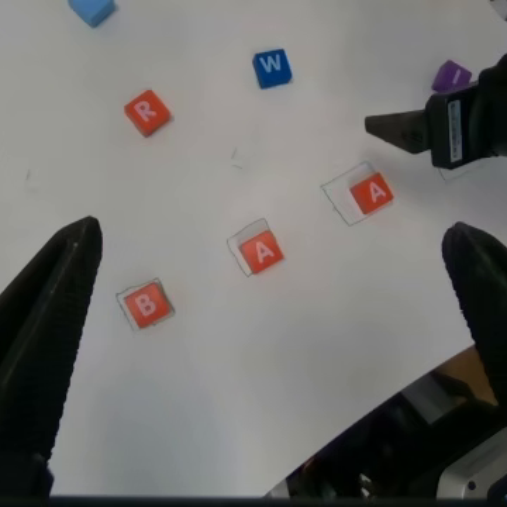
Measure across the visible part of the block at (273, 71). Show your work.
Real size ≈ 3.3 cm
Edges: (268, 50), (277, 85)
Apparent size = sqrt((277 - 268)^2 + (85 - 50)^2) = 36 px
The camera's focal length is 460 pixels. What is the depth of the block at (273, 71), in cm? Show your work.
Distance = focal length * real size / apparent size = 460 * 3.3 / 36 = 42.2 cm
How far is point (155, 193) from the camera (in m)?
0.414
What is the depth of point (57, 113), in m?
0.408
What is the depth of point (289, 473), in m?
0.403
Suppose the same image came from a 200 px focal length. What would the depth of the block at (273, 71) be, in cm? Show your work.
Distance = focal length * real size / apparent size = 200 * 3.3 / 36 = 18.3 cm
